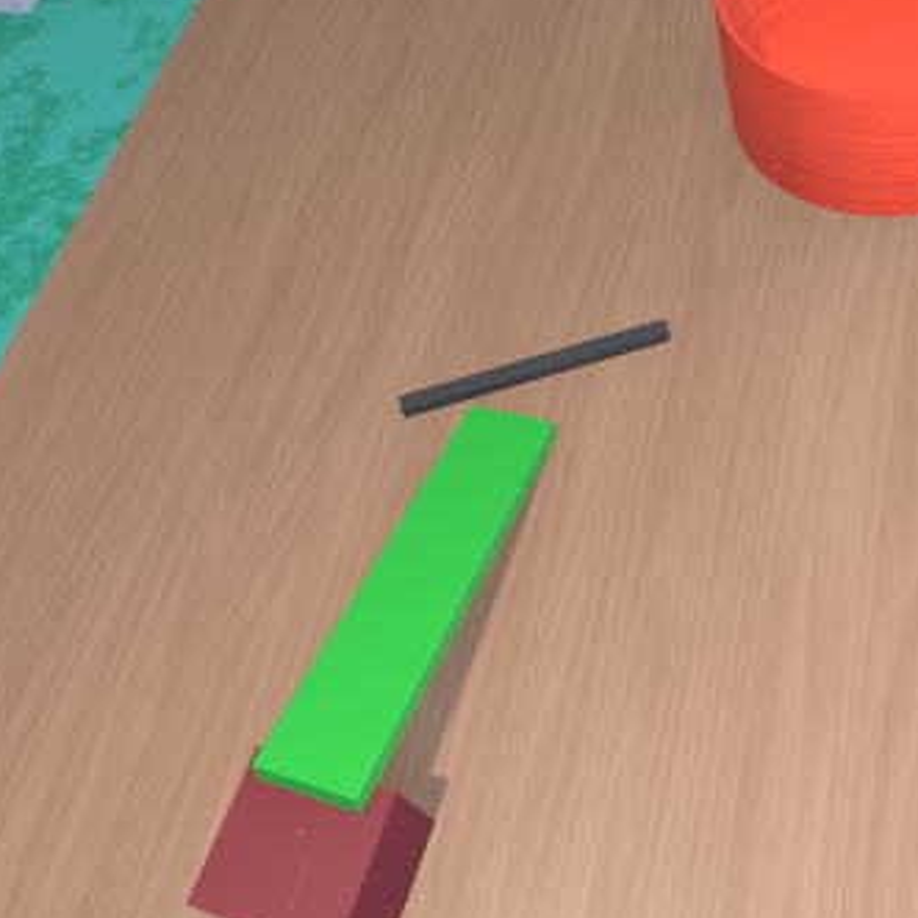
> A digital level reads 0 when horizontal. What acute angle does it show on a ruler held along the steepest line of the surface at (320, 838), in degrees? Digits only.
0
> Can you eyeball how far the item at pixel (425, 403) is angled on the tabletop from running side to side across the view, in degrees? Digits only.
11
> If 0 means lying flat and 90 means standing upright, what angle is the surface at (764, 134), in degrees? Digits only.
85
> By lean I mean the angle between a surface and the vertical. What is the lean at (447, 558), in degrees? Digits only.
73
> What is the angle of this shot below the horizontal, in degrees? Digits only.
58
